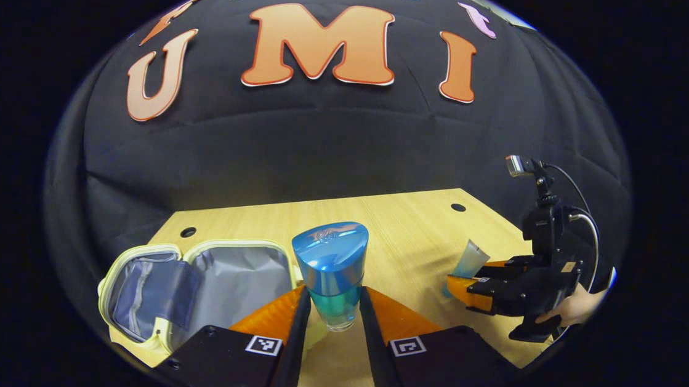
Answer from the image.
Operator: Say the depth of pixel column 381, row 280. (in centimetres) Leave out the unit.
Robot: 33.2
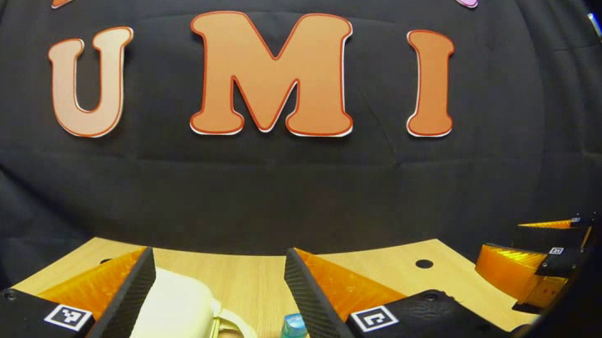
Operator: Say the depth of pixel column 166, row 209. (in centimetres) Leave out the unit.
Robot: 61.8
